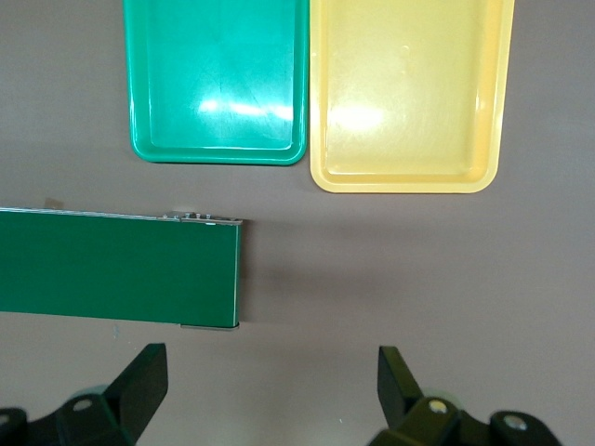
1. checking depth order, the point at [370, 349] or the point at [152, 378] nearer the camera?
point at [152, 378]
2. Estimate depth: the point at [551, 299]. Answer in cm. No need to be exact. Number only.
56
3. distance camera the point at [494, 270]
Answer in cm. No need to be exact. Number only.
56
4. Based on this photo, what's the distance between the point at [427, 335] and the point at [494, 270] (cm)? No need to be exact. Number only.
15
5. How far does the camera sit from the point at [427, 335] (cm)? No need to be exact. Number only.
58
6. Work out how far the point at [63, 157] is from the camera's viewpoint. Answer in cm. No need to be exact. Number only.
54
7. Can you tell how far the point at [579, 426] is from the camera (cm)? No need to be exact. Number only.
60
